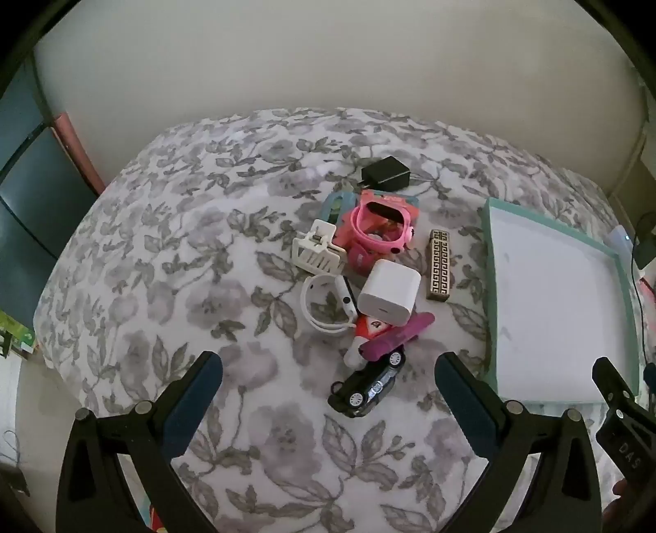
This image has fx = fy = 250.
### Which lies at the greater depth: the white watch at (345, 294) or the black toy car?
the white watch

### What's the depth of the white charger cube in this frame?
19.0 centimetres

### The white charger cube width?
4.2 centimetres

### Tell me which of the pink watch at (376, 206) and the purple marker sits nearer to the lens.
the purple marker

